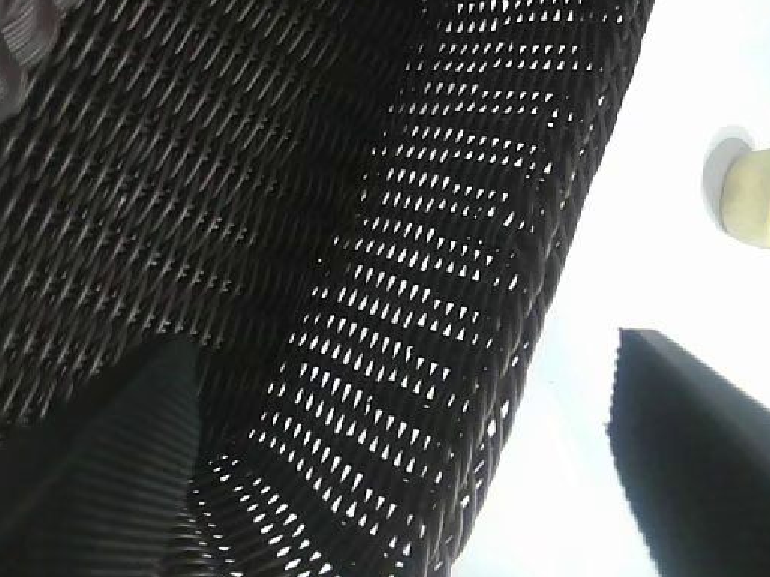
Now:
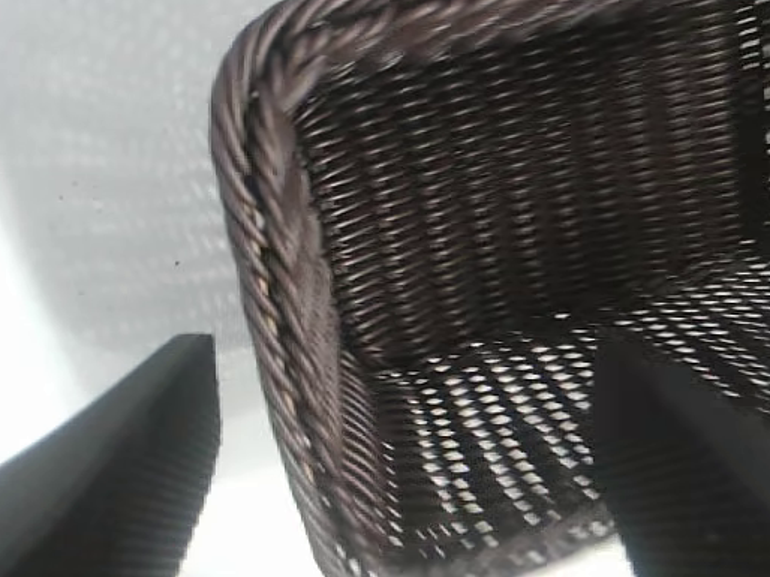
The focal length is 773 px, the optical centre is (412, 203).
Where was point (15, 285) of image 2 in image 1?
out of view
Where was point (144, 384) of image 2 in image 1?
on the gripper
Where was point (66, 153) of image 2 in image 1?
out of view
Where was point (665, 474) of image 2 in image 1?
on the gripper
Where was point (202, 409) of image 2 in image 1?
on the gripper
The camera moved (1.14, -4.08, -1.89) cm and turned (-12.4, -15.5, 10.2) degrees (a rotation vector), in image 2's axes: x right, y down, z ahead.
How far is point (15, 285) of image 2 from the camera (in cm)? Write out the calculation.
Same point in image 1: out of view, so can't triangulate
Depth by eye ≈ 26.2 cm
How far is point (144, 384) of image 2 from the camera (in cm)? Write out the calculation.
Same point in image 1: it moves with the camera, so can't triangulate
Depth by eye ≈ 9.7 cm
